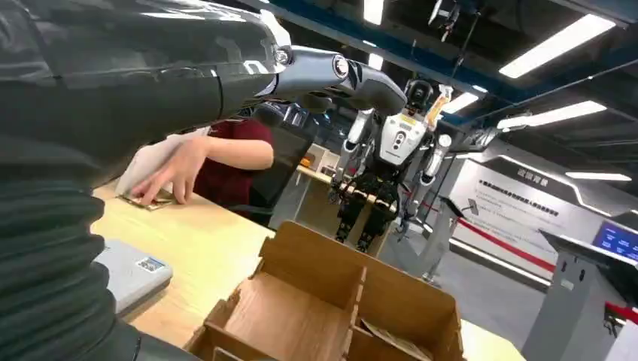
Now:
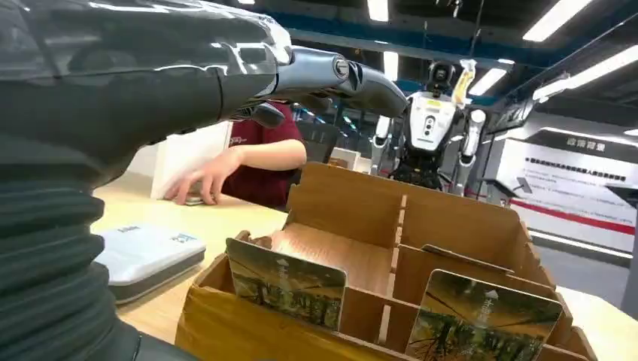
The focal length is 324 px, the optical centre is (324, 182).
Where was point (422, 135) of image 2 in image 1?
[390, 148]
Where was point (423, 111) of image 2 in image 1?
[397, 126]
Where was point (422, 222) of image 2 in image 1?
[376, 291]
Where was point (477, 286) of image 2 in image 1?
out of view
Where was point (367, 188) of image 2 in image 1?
[333, 254]
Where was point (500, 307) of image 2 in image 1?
out of view
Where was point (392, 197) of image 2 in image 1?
[354, 265]
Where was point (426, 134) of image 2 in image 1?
[395, 148]
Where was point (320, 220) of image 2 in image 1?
[287, 273]
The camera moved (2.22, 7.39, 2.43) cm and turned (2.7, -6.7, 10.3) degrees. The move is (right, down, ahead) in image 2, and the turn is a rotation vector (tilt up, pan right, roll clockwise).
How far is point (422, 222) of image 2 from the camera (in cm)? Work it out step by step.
Same point in image 1: (376, 291)
Lens distortion: small
Without the rotation = (376, 291) rotated by (-2.7, 6.7, -10.3) degrees = (438, 297)
Shift in y = 297 - 222 = 75 px
Pixels from centre = 297 - 182 = 115 px
Depth = (focal length × move down - pixels from centre × move ahead) / shift = (324 × 7.39 - 115 × 2.43) / 75 = (2394.36 - 279.45) / 75 = 2114.91 / 75 = 28.2 cm
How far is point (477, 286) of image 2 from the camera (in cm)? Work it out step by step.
Same point in image 1: out of view, so can't triangulate
Estimated depth ≈ 13.1 cm
